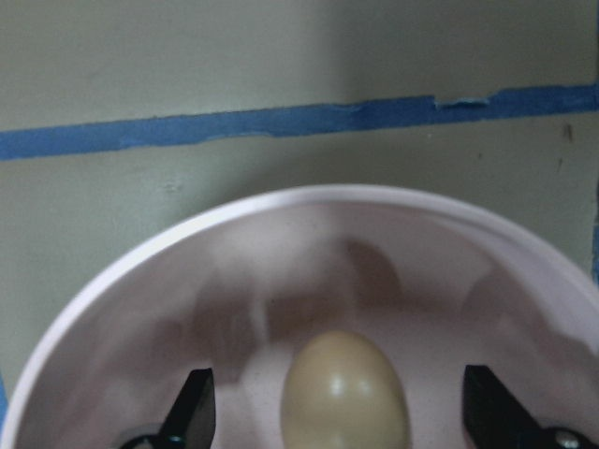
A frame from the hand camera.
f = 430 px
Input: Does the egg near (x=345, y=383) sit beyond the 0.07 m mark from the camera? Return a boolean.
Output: True
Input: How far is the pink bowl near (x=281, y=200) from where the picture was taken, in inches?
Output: 5.8 in.
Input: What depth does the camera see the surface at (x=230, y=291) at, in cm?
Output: 15.3 cm.
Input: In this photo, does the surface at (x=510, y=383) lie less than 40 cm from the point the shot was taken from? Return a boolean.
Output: True
